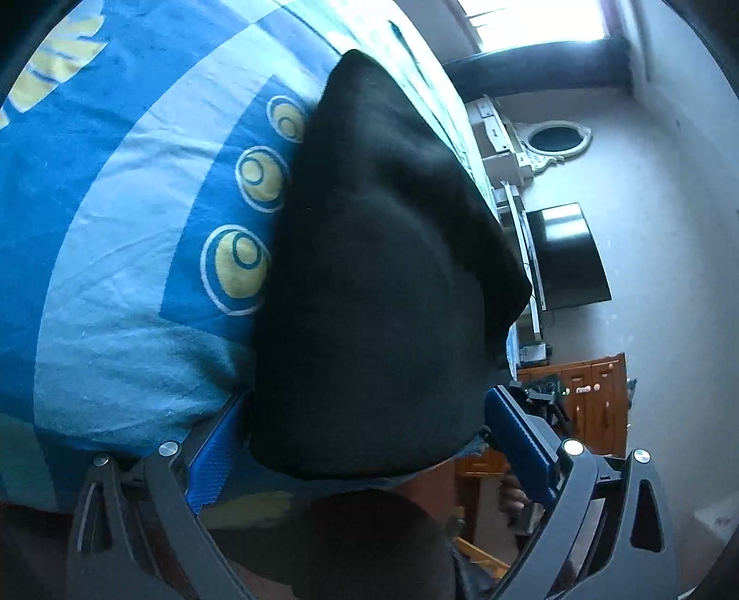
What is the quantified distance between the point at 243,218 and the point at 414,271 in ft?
0.24

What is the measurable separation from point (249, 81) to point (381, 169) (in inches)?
3.64

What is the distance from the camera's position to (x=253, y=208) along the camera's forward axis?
10.5 cm

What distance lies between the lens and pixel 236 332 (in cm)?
9.3

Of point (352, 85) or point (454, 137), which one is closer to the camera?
point (352, 85)

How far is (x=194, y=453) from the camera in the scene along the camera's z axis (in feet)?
0.20

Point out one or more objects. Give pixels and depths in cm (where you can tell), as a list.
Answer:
- oval mirror (554, 139)
- blue bedsheet (116, 240)
- pants (370, 286): 10.1 cm
- dark TV screen (573, 254): 167.8 cm

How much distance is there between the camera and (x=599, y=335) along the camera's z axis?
1.57 metres

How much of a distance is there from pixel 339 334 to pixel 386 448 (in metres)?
0.04

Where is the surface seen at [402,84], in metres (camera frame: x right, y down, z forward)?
(0.053, -0.374, 0.359)

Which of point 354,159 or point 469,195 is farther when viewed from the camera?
point 469,195

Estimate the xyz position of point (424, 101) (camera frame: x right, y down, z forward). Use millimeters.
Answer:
(109, -424, 456)

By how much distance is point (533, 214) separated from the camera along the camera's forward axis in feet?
6.65

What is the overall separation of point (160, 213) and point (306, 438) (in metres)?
0.09

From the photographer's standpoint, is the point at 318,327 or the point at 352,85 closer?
the point at 318,327

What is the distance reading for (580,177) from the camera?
2.02 metres

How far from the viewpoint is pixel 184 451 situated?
0.201 ft

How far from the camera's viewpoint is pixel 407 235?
118mm
